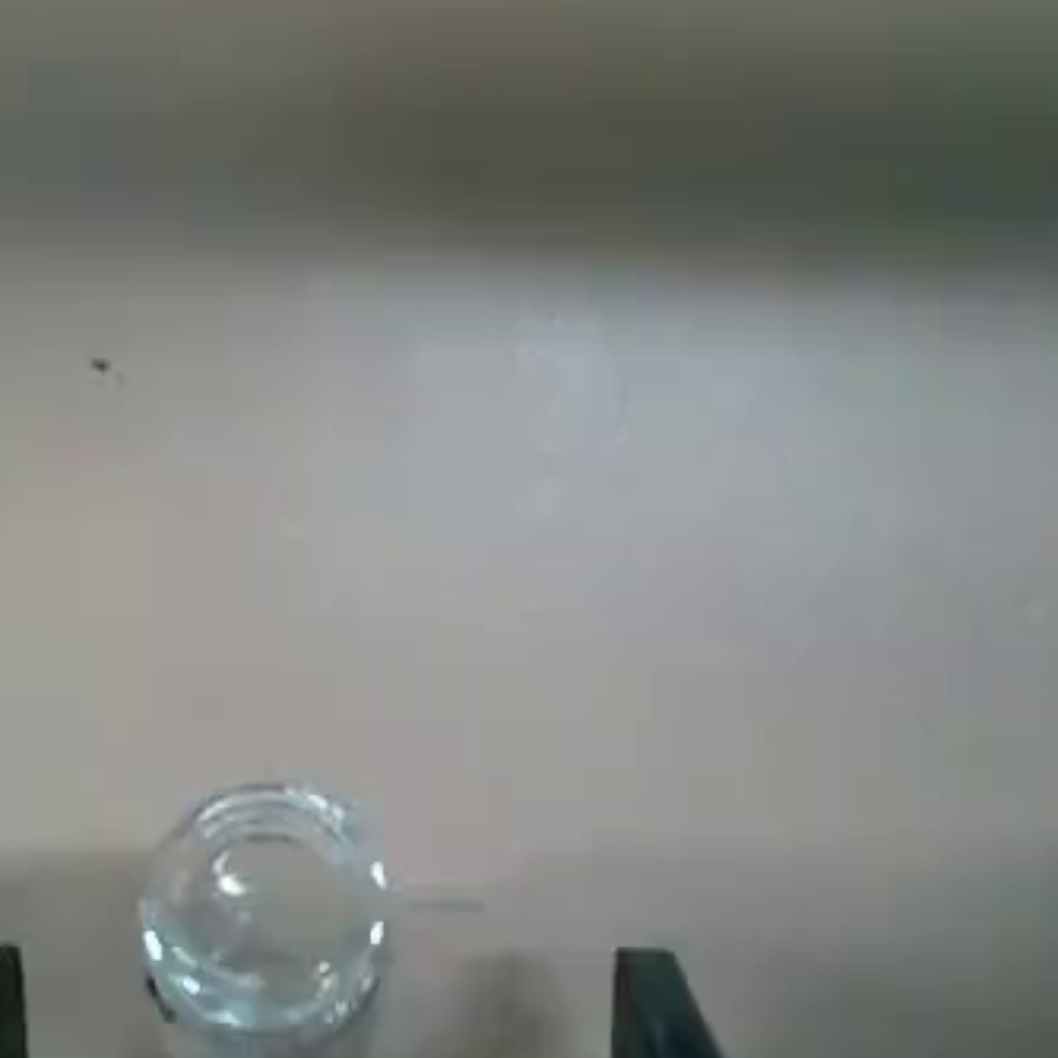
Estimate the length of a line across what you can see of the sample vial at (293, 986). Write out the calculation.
True size ≈ 2.6 cm
Opposite edges: (143, 972), (377, 994)
Apparent size = sqrt((377 - 143)^2 + (994 - 972)^2) = 235 px
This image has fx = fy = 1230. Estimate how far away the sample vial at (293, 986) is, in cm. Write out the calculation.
Distance from the camera = focal length * true size / apparent size = 1230 * 2.6 / 235 = 13.6 cm
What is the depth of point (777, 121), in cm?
31.0
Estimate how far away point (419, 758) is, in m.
0.206
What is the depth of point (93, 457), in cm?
23.7
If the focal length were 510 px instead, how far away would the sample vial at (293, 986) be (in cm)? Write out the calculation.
Distance from the camera = focal length * true size / apparent size = 510 * 2.6 / 235 = 5.6 cm
